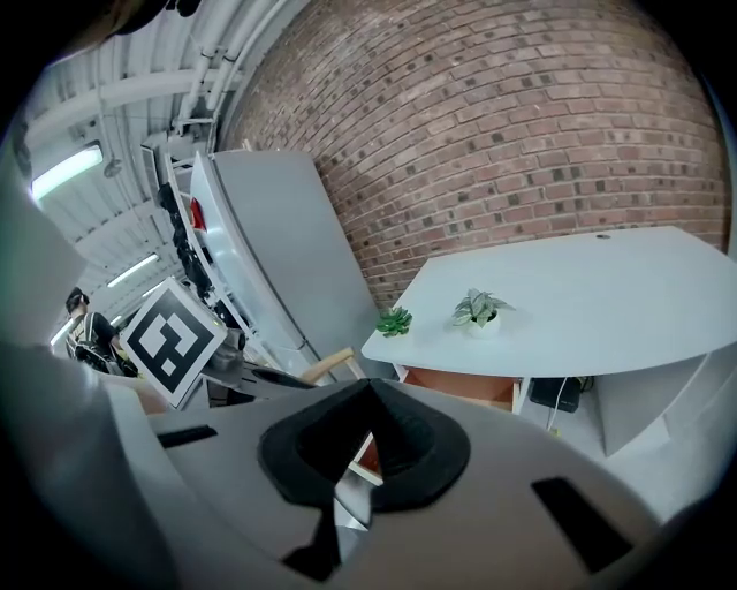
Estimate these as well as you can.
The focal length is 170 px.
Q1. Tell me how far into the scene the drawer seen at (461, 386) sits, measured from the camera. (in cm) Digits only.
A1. 40.2

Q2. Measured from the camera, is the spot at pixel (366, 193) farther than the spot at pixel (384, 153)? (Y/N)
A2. Y.

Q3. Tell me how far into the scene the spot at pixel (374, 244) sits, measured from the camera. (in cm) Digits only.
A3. 95.1

